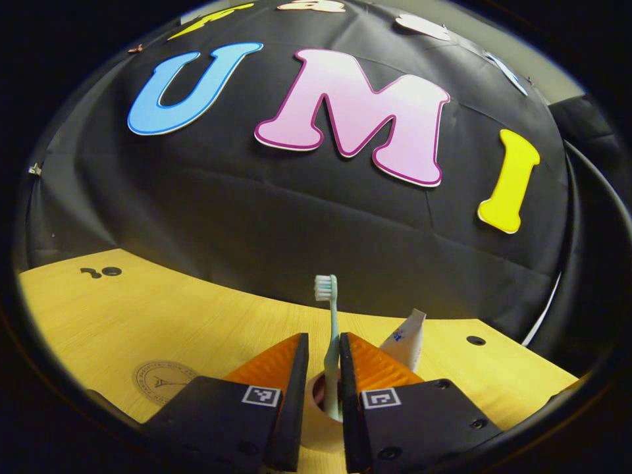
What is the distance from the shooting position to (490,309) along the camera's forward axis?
45.2 centimetres

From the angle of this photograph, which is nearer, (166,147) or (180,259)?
(166,147)

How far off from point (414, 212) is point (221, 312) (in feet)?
1.35

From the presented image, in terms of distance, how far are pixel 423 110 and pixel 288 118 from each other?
278 millimetres

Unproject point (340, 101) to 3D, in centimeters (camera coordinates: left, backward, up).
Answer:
(-4.0, -31.7, 28.8)

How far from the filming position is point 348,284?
41.5cm

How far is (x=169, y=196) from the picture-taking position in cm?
35.8

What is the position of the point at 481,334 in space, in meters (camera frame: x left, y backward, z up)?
(-0.427, -0.363, -0.288)

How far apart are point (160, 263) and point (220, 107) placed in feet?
1.38

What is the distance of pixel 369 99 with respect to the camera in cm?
31.6

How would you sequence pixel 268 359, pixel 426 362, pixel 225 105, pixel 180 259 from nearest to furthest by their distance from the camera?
pixel 268 359, pixel 426 362, pixel 225 105, pixel 180 259

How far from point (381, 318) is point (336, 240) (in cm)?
22.7

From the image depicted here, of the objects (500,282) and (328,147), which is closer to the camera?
(328,147)

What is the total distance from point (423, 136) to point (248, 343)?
1.676ft

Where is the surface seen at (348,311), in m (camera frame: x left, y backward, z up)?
(-0.070, -0.432, -0.186)

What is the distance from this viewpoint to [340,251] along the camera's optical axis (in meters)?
0.39

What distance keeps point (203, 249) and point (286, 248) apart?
0.585 feet

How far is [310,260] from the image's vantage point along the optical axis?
0.40 m

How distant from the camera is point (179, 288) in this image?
14.00 inches

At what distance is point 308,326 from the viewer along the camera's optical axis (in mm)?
342

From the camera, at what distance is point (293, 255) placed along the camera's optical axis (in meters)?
0.40

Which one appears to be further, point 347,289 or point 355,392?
point 347,289

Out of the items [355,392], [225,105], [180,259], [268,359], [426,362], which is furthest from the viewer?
[180,259]
